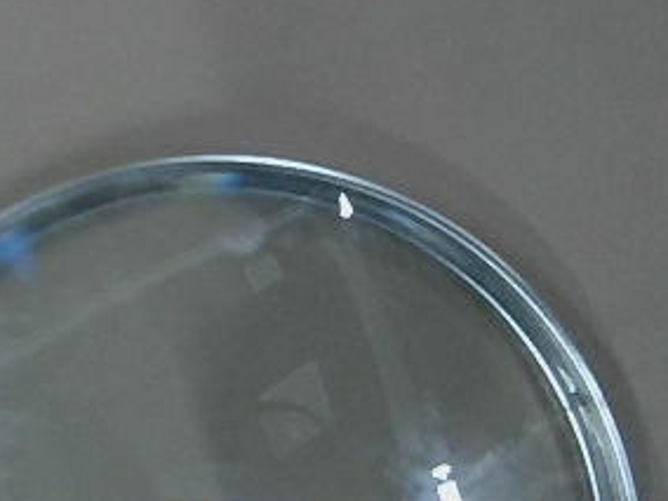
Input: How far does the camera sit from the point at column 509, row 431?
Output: around 24.9 cm
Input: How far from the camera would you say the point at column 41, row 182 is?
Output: around 23.0 cm
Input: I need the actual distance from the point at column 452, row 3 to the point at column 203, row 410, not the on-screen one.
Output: around 10.5 cm
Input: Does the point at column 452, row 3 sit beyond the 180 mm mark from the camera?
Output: yes
